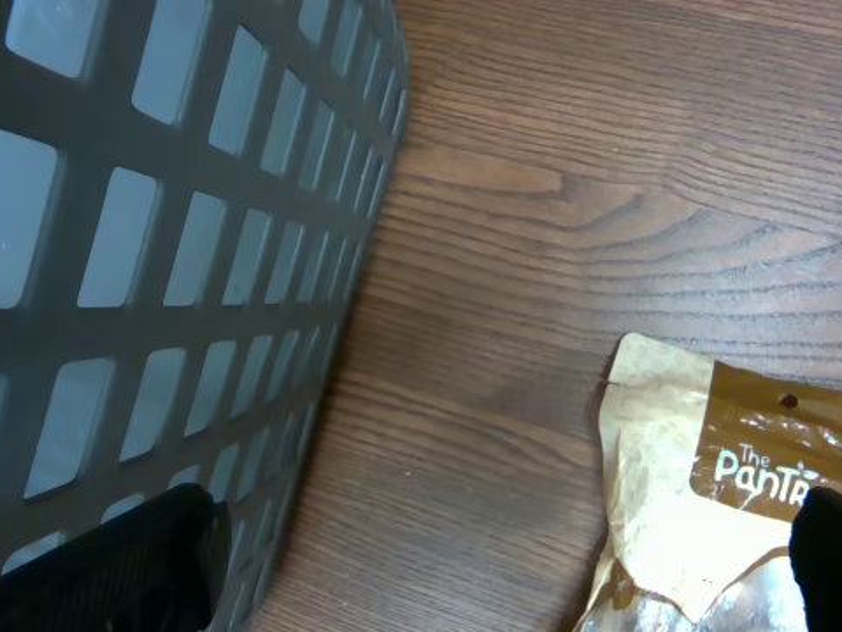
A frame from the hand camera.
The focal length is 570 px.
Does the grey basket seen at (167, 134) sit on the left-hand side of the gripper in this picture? Yes
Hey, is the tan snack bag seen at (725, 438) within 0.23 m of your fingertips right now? Yes
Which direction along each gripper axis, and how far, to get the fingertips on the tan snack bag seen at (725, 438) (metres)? right by 0.10; down by 0.08; forward by 0.12
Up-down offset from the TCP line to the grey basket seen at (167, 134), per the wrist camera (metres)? up by 0.06
